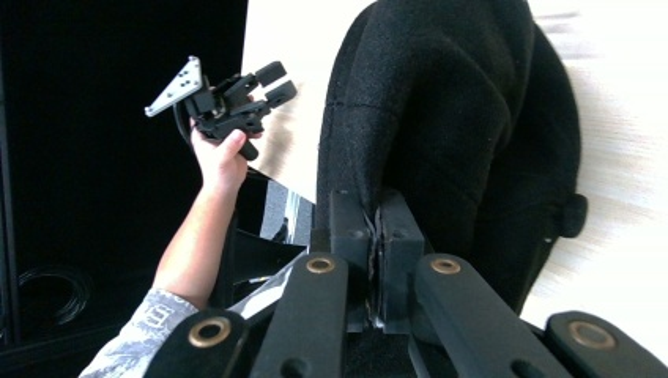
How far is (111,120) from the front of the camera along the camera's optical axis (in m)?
1.106

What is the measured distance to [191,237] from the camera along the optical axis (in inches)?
19.82

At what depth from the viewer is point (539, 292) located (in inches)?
10.35

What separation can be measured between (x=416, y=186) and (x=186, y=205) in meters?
1.400

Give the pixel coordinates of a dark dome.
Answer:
(457, 118)

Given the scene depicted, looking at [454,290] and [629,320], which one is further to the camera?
[629,320]

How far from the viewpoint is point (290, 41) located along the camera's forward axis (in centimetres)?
52.0

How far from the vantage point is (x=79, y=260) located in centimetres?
122.2

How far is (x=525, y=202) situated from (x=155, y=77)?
122.1 centimetres

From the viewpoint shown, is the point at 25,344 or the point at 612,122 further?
the point at 25,344

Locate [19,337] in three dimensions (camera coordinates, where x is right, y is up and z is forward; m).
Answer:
(-1.022, -0.484, 1.113)

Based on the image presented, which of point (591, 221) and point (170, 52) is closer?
point (591, 221)

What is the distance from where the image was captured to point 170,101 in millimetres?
394

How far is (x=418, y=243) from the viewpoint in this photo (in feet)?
0.257

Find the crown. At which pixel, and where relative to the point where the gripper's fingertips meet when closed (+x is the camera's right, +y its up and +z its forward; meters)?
[571,214], offset (0.152, -0.009, 0.117)

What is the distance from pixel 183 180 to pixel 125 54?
0.475 m

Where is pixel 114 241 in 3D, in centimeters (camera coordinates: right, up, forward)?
(-81.8, -19.4, 127.2)

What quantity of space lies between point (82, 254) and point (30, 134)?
0.455 meters

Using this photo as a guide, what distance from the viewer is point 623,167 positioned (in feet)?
0.696
